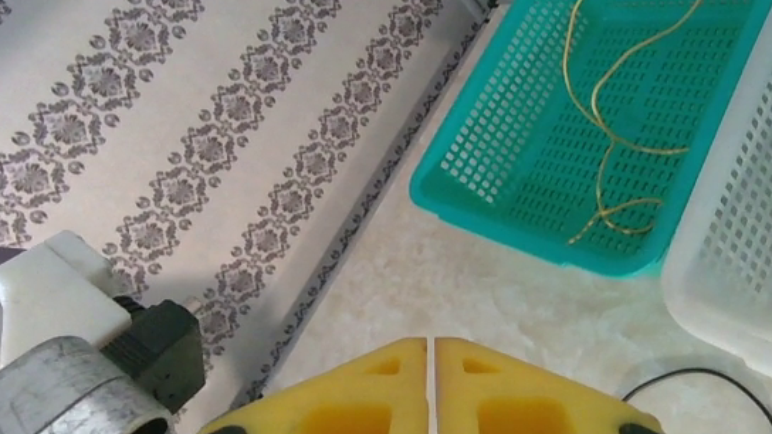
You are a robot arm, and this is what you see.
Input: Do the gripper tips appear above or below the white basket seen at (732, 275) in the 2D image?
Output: Below
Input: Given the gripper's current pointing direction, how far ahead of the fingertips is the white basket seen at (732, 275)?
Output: ~23.5 cm
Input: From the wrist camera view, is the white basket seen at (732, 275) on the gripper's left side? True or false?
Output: False
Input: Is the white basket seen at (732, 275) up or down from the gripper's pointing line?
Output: Down
